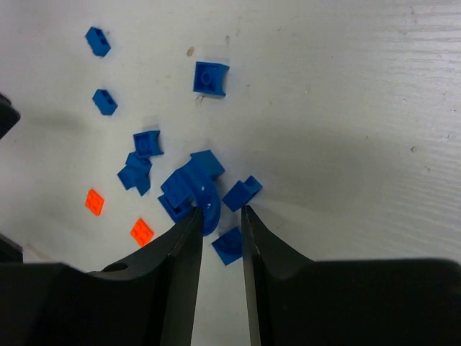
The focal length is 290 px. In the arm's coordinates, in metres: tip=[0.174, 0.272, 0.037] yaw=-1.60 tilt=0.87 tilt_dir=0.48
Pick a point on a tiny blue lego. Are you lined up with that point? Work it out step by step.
Tiny blue lego: at (209, 81)
Where the gripper would land if lowered straight down: (233, 206)
Gap right in the picture: about -0.011 m
Gap up in the picture: about 0.068 m
Picture right, in the arm's axes = (cos(yaw), sin(yaw)) = (cos(-1.60), sin(-1.60)) = (-0.029, -1.000)
Picture up, in the arm's axes = (-sin(yaw), cos(yaw)) = (1.000, -0.029)
Move = gap right * picture right + gap up * picture up = -0.011 * (-0.029, -1.000) + 0.068 * (1.000, -0.029) = (0.068, 0.009) m
Target = tip + move = (0.174, 0.272) + (0.068, 0.009) = (0.242, 0.281) m
Length of the move = sqrt(0.068^2 + 0.009^2) = 0.069 m
Lined up (within 0.02 m)? 0.069 >= 0.02, so no
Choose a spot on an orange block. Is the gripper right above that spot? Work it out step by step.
Orange block: at (141, 232)
Where the gripper would land if lowered straight down: (233, 206)
Gap right in the picture: about -0.079 m
Gap up in the picture: about -0.029 m
Picture right, in the arm's axes = (cos(yaw), sin(yaw)) = (cos(-1.60), sin(-1.60)) = (-0.029, -1.000)
Picture up, in the arm's axes = (-sin(yaw), cos(yaw)) = (1.000, -0.029)
Move = gap right * picture right + gap up * picture up = -0.079 * (-0.029, -1.000) + (-0.029) * (1.000, -0.029) = (-0.027, 0.080) m
Target = tip + move = (0.174, 0.272) + (-0.027, 0.080) = (0.147, 0.352) m
Length of the move = sqrt((-0.027)^2 + 0.080^2) = 0.084 m
Lined up (within 0.02 m)? 0.084 >= 0.02, so no
